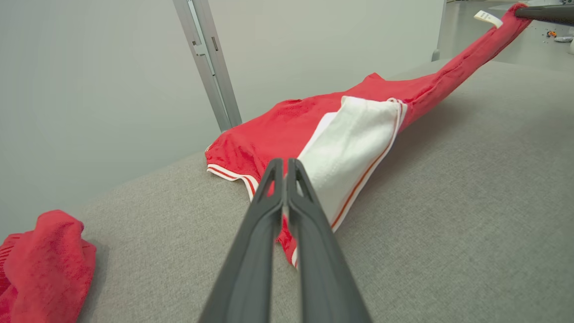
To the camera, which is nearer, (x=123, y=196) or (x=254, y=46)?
(x=123, y=196)

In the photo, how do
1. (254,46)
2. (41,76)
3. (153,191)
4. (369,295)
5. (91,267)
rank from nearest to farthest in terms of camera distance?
(369,295), (91,267), (153,191), (41,76), (254,46)

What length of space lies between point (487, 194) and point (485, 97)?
0.810 ft

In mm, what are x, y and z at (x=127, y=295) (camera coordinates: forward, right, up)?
(218, -149, -126)

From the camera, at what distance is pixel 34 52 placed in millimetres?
444

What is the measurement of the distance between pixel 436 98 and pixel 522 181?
126mm

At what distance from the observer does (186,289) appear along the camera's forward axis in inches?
8.52

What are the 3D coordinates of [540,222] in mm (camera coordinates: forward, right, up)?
(223, 234, -57)

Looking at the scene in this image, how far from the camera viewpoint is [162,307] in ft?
0.68

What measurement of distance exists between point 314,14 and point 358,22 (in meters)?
0.19

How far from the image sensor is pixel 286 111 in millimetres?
433

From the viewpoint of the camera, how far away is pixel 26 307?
0.16 metres

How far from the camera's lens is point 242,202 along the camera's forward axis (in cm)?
29.0

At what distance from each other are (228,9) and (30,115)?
20.40 inches

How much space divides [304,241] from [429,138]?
326mm

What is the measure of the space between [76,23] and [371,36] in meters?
0.87

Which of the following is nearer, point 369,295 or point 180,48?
point 369,295

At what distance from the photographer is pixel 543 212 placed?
9.02 inches

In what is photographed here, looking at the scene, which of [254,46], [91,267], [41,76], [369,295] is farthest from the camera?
[254,46]

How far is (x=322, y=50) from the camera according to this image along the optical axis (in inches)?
31.05

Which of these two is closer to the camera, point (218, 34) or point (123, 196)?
point (123, 196)

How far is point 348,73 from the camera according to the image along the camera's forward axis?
0.89m

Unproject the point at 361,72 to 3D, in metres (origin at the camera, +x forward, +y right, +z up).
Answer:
(0.917, 0.284, 0.337)
